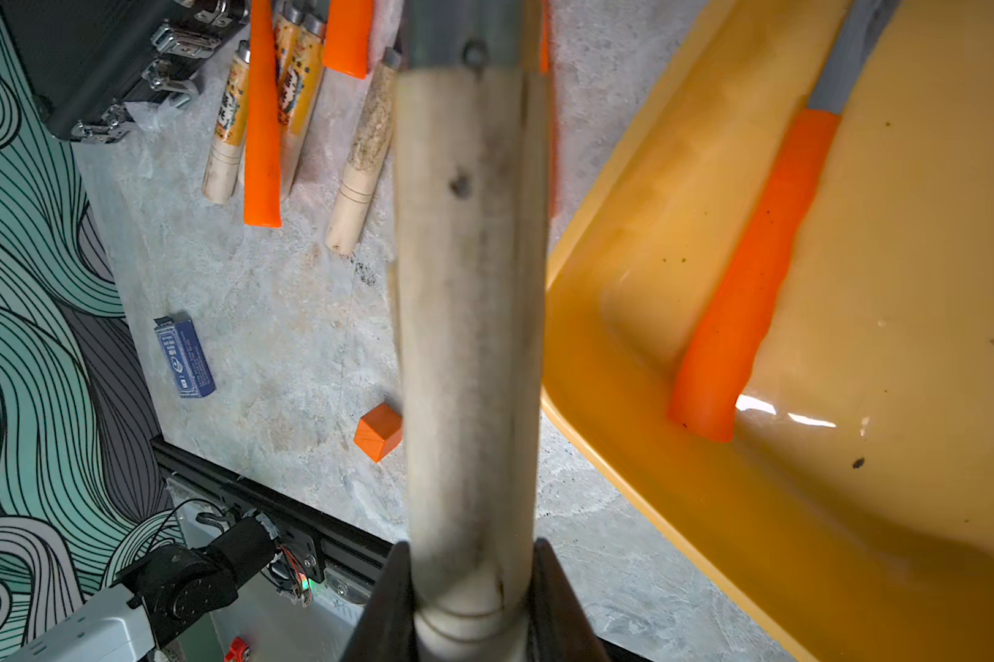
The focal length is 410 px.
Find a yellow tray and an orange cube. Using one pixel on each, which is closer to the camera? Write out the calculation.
Yellow tray: pixel (882, 559), depth: about 19.8 cm
Orange cube: pixel (379, 429), depth: about 34.4 cm
Comparison: 19.8 < 34.4
Closer: yellow tray
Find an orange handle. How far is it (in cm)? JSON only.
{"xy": [735, 322], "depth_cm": 19.3}
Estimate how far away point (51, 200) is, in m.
0.57
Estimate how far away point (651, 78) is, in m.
0.20
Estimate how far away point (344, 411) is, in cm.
40.2
